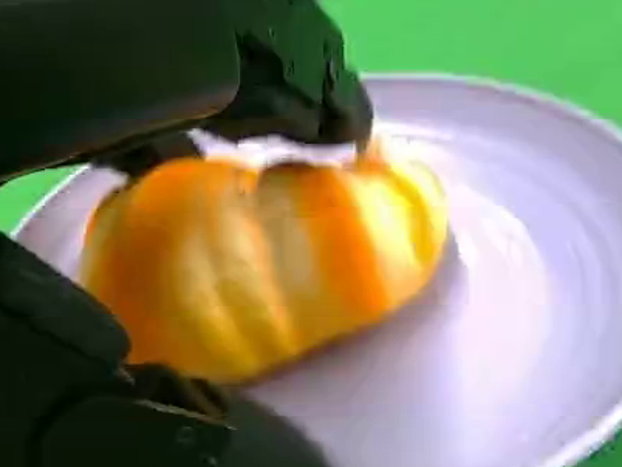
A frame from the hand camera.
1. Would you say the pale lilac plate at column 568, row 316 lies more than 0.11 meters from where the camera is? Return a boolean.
true
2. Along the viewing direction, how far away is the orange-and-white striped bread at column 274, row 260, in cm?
That's 15.4 centimeters.
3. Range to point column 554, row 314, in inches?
Roughly 6.6 inches from the viewpoint.
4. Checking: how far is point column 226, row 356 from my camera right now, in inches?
Maybe 6.0 inches.
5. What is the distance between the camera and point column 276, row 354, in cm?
I'd estimate 15.6 centimeters.
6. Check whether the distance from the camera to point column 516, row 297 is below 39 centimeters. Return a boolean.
true
